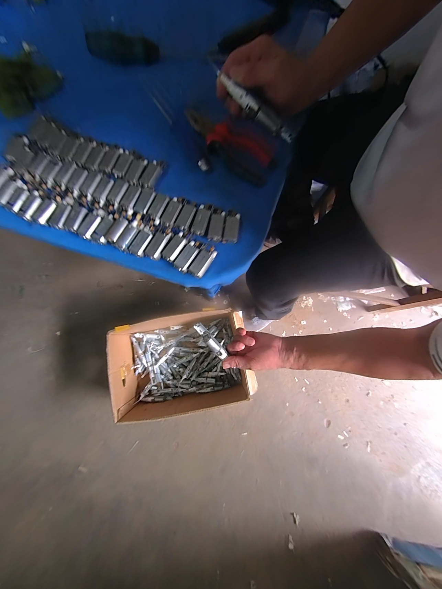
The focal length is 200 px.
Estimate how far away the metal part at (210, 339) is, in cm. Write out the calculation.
Opposite edges: (195, 324), (226, 357)
True size across the view ≈ 8.6 cm
Apparent size = √((226 - 195)² + (357 - 324)²) = 45 px
Depth = focal length · true size / apparent size = 200 · 8.6 / 45 = 38.2 cm
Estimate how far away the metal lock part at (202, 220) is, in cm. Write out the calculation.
Opposite edges: (206, 205), (197, 235)
True size across the view ≈ 4.2 cm
Apparent size = √((206 - 197)² + (235 - 205)²) = 31 px
Depth = focal length · true size / apparent size = 200 · 4.2 / 31 = 27.1 cm
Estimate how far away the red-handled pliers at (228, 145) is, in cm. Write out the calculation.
Opposite edges: (185, 110), (273, 168)
True size across the view ≈ 15.1 cm
Apparent size = √((273 - 185)² + (168 - 110)²) = 105 px
Depth = focal length · true size / apparent size = 200 · 15.1 / 105 = 28.8 cm
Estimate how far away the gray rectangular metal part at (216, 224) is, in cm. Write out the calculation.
Opposite edges: (219, 210), (213, 241)
True size across the view ≈ 4.2 cm
Apparent size = √((219 - 213)² + (241 - 210)²) = 32 px
Depth = focal length · true size / apparent size = 200 · 4.2 / 32 = 26.2 cm
